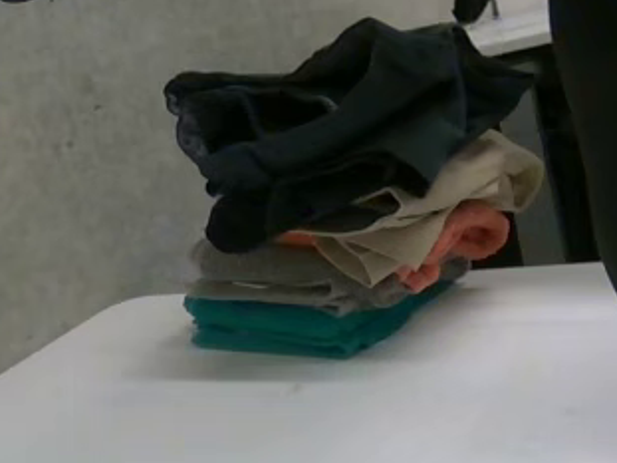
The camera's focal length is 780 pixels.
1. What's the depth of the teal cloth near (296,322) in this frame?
65.4 cm
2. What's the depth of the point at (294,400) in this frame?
59.0 cm
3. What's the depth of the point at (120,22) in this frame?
104.6 cm
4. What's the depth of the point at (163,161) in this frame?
110.2 cm
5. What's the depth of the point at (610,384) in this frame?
51.0 cm
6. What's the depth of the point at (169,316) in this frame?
86.5 cm
